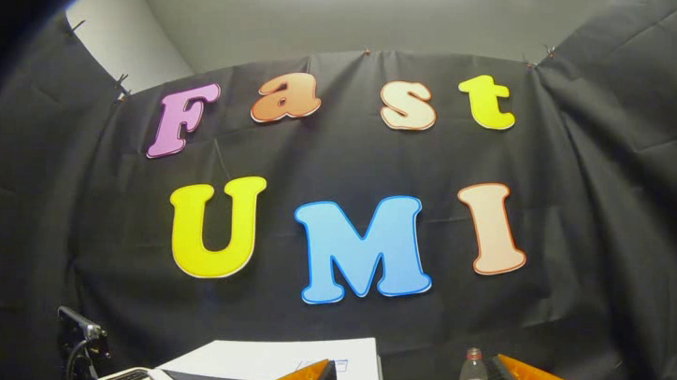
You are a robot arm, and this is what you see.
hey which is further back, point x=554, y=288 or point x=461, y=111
point x=461, y=111
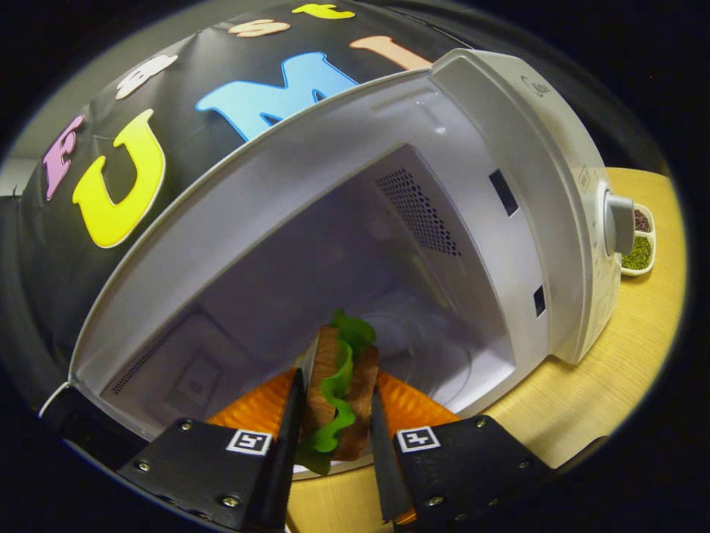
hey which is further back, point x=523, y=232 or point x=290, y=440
point x=523, y=232
